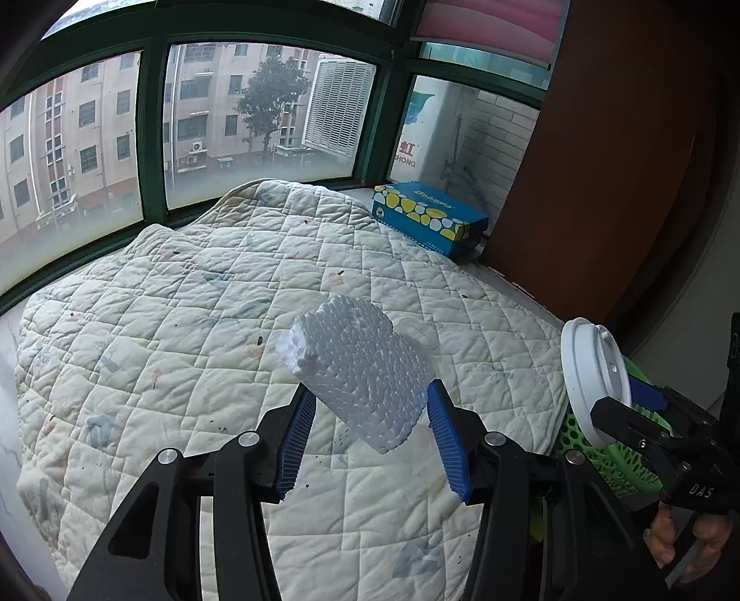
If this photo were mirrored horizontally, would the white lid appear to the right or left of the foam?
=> left
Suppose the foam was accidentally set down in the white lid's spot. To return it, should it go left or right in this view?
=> left
